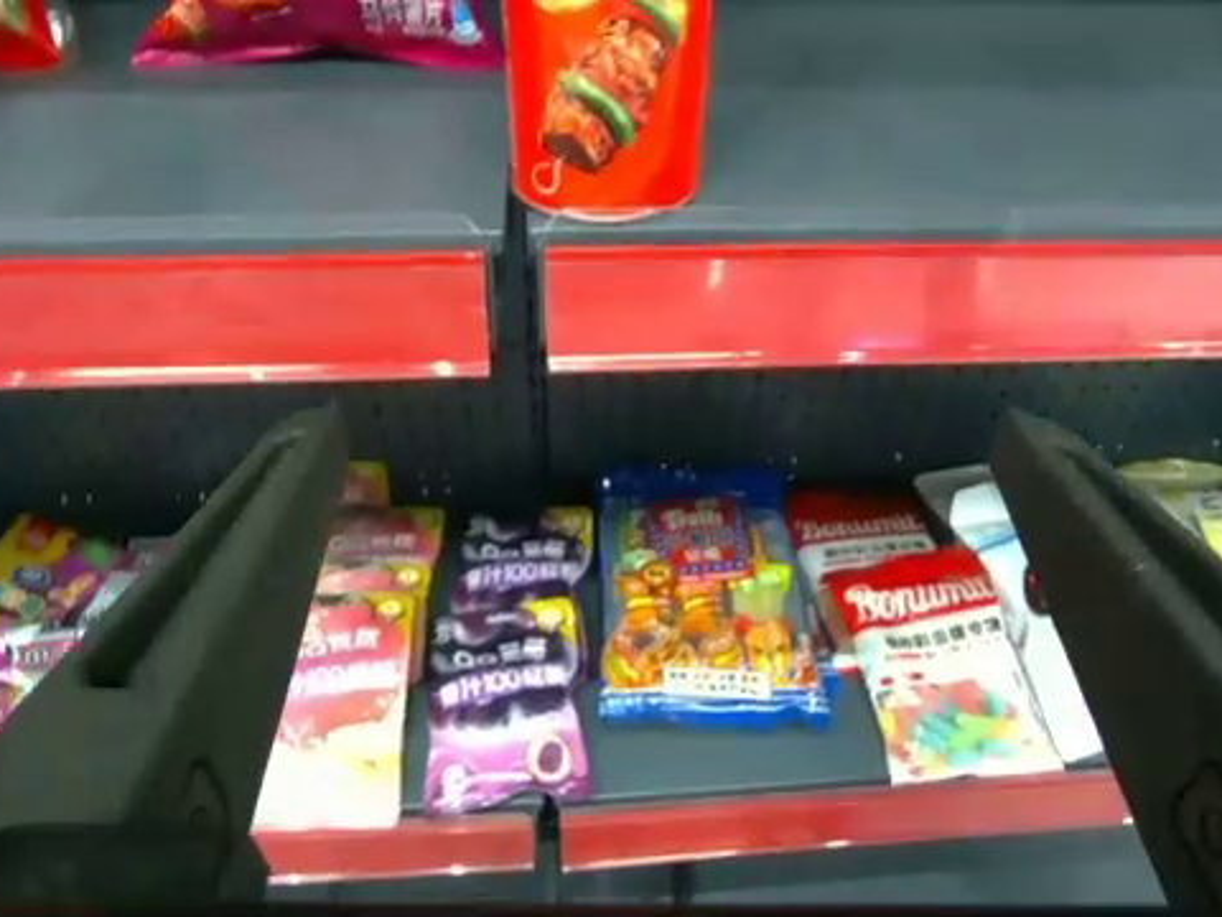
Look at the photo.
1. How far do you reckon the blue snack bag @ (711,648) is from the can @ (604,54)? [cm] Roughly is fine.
44 cm
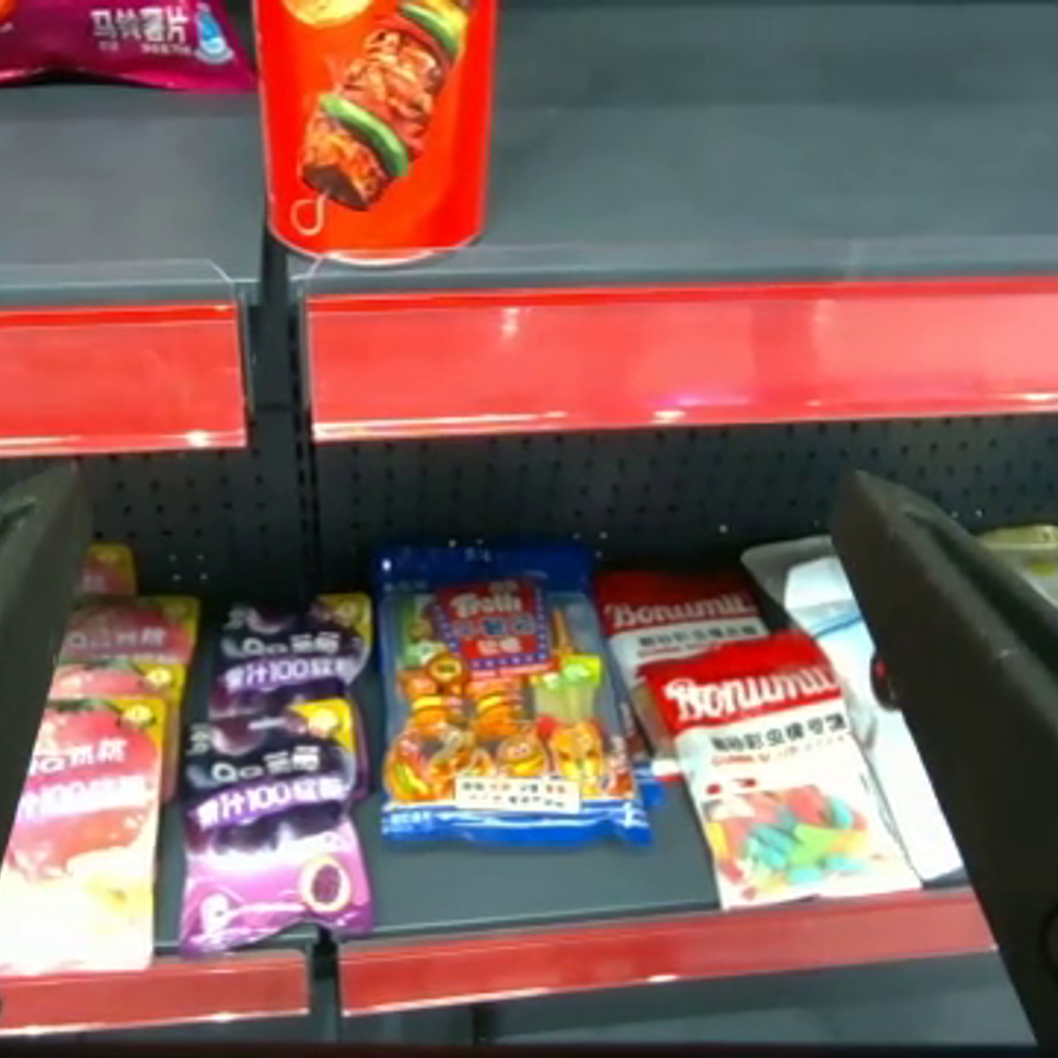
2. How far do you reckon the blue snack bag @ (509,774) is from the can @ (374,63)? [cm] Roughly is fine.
44 cm
